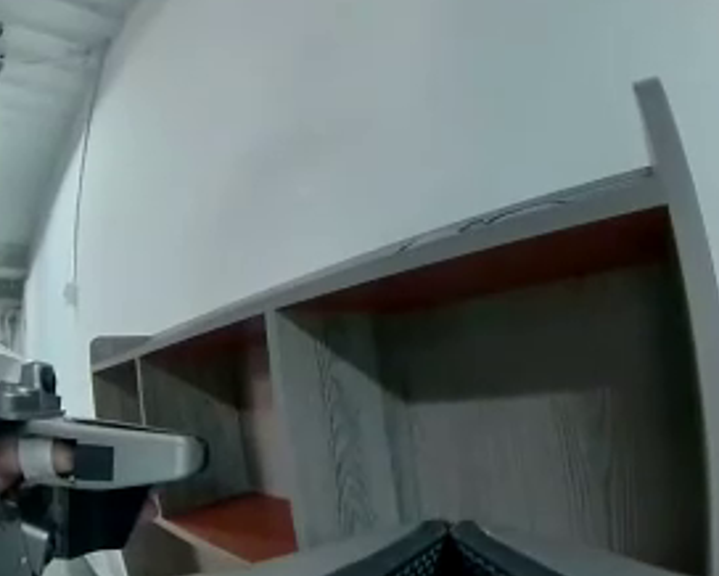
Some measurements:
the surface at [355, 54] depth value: 44.3 centimeters
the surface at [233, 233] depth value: 58.4 centimeters
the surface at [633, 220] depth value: 13.9 centimeters
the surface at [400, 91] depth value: 39.0 centimeters
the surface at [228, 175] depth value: 61.4 centimeters
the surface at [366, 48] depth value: 43.2 centimeters
